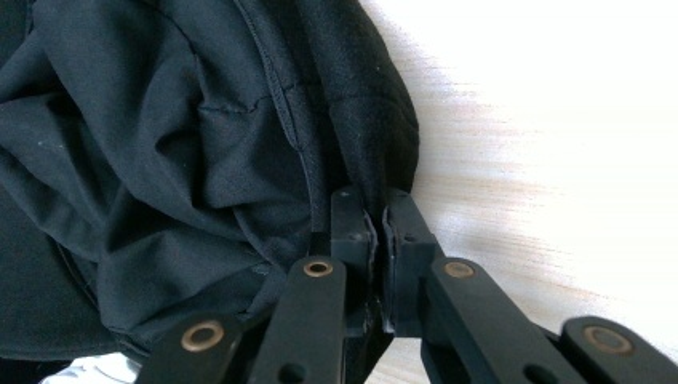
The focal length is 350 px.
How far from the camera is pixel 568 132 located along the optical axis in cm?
11.7

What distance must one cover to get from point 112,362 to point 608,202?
334mm

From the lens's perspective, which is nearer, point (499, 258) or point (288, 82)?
point (288, 82)

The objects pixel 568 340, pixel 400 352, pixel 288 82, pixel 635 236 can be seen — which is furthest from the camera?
pixel 400 352

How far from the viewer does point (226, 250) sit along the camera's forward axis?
15.0 cm

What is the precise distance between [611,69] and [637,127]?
0.020m

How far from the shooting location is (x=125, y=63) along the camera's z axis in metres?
0.119

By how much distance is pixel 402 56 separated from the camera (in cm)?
13.6

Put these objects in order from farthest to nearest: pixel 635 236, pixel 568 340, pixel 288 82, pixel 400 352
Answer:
pixel 400 352 > pixel 635 236 > pixel 288 82 > pixel 568 340

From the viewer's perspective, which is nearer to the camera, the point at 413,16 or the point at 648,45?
the point at 648,45

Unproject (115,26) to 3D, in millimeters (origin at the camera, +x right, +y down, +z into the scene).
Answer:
(-74, -55, 114)

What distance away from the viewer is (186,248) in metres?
0.157

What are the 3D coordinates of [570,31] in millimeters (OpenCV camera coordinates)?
(75, -52, 112)

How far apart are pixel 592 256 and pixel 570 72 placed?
63mm

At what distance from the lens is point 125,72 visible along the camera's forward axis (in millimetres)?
120

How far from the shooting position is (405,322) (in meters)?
0.081

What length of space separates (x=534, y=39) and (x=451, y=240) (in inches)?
3.07

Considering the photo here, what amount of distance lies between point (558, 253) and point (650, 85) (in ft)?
0.197

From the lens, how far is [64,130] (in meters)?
0.168

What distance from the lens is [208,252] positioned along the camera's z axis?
15.3 cm

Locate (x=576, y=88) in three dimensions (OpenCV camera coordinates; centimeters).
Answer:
(7.8, -3.4, 11.4)

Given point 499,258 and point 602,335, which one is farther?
point 499,258

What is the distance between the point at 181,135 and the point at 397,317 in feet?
0.292
